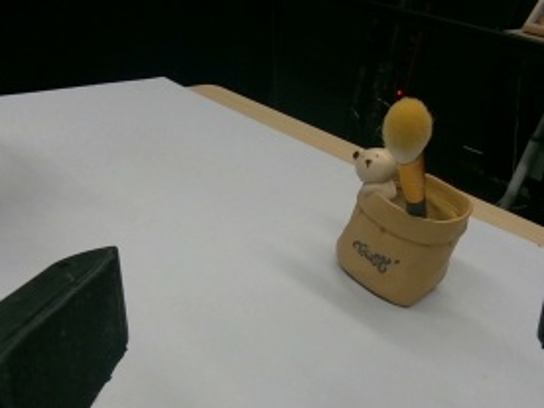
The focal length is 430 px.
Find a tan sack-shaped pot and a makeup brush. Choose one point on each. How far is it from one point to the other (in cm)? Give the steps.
Tan sack-shaped pot: pixel (395, 245), depth ≈ 29.1 cm
Makeup brush: pixel (407, 123), depth ≈ 19.4 cm
Gap in the image plane ≈ 6.0 cm
Depth gap = 29.1 - 19.4 = 9.7 cm
Total distance = √(gap in the image plane² + depth gap²) = √(6.0² + 9.7²) = 11.4 cm
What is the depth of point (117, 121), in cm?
52.8
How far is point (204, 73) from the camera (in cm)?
162.0
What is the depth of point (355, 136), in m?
1.921
